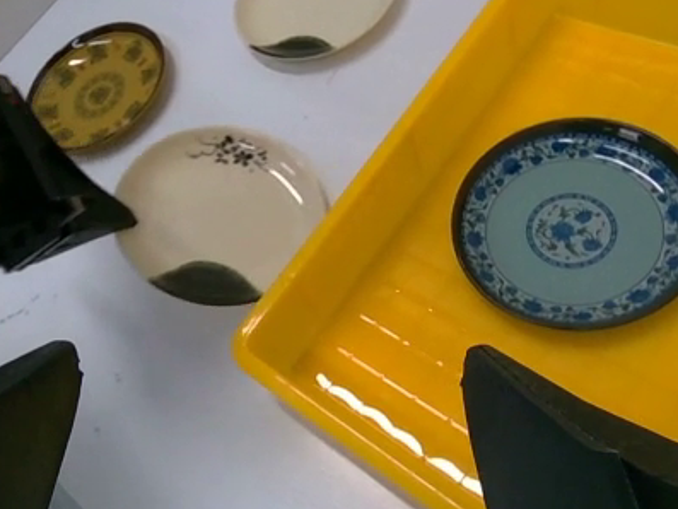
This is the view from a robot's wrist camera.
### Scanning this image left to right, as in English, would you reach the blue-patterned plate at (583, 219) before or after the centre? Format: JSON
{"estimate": "after"}

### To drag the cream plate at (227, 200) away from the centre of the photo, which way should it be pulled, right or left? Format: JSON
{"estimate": "left"}

